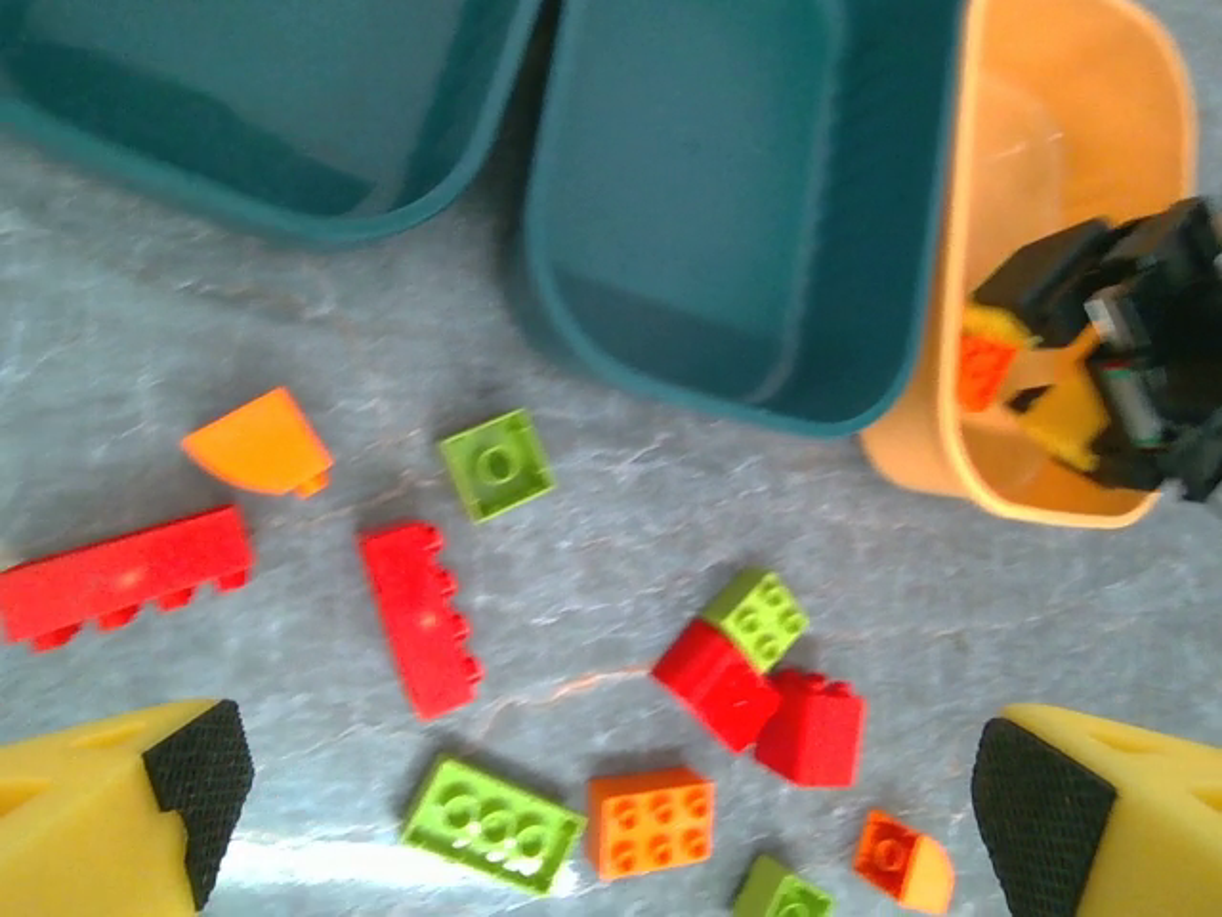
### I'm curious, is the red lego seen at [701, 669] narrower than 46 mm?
yes

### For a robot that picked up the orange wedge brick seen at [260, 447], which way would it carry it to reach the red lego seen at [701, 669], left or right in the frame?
right

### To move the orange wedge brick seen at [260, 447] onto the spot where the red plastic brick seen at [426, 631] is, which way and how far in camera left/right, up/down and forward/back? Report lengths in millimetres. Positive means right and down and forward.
45, 60, 21

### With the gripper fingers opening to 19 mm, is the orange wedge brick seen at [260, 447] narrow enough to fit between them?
no

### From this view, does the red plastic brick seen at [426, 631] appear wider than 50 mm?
no

